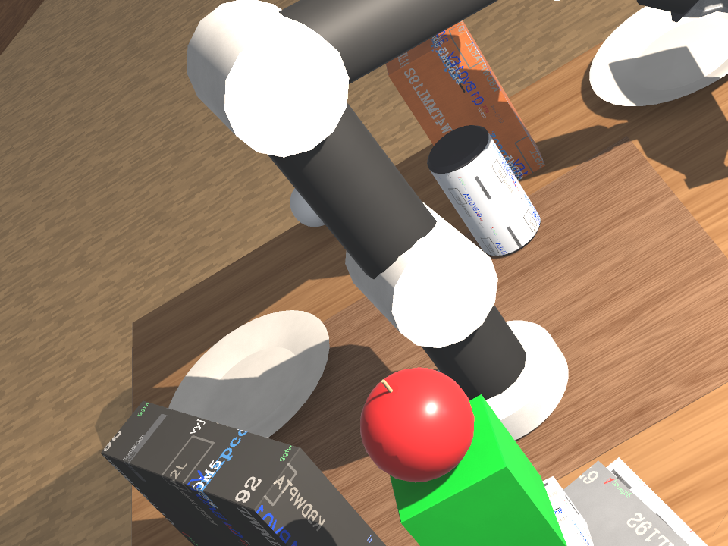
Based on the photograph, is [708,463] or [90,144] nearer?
[708,463]

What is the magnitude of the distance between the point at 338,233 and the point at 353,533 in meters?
0.235

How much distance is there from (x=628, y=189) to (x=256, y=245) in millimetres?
1787

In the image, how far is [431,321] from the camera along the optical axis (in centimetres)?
101.0

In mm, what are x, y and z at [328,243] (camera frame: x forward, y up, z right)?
(1472, 34, -40)

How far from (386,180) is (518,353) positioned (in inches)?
8.40

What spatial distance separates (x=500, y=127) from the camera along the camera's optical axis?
1321mm

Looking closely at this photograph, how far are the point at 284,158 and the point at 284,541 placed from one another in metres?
0.284

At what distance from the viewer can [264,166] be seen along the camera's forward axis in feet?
10.581

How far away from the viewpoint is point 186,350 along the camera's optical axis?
1.469m

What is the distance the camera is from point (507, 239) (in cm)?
125.8

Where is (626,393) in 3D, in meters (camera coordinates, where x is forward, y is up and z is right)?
(1.058, -0.099, 0.214)

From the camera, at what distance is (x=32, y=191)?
3.917m

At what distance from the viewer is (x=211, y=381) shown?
1.382 m

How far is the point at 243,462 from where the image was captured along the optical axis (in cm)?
98.8

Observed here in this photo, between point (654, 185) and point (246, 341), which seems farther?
point (246, 341)

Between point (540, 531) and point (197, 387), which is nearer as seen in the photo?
point (540, 531)
